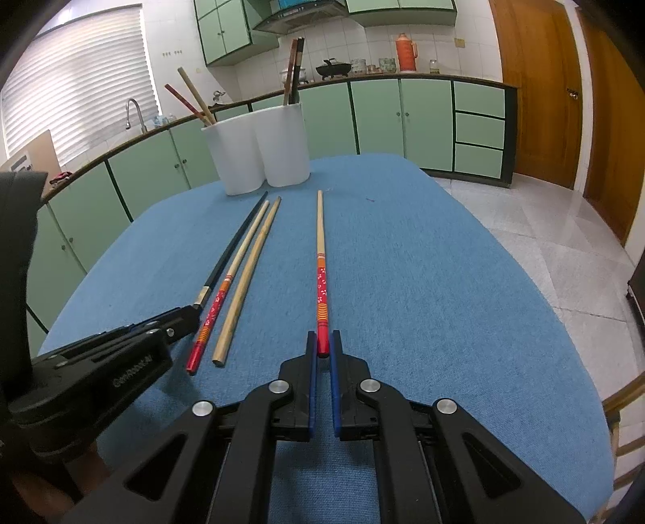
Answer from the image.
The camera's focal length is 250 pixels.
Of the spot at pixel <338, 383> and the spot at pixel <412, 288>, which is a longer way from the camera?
spot at pixel <412, 288>

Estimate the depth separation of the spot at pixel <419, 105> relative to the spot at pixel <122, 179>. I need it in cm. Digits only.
27.9

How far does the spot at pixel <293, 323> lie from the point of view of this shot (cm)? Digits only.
15.3

